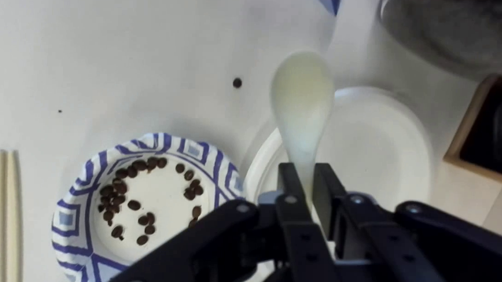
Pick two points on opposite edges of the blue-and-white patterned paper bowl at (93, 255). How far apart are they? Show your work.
Real span ≈ 13.7 cm
Opposite edges: (56, 257), (211, 145)
Span in pixels = √((211 - 56)² + (257 - 145)²) = 191 px
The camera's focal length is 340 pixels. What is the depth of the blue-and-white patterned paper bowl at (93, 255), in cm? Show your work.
Distance = focal length × real span / span in pixels = 340 × 13.7 / 191 = 24.4 cm
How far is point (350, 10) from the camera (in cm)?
30.5
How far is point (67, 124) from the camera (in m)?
0.261
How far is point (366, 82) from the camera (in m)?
0.332
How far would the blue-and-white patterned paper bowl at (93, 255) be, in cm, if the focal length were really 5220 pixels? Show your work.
Distance = focal length × real span / span in pixels = 5220 × 13.7 / 191 = 374.4 cm
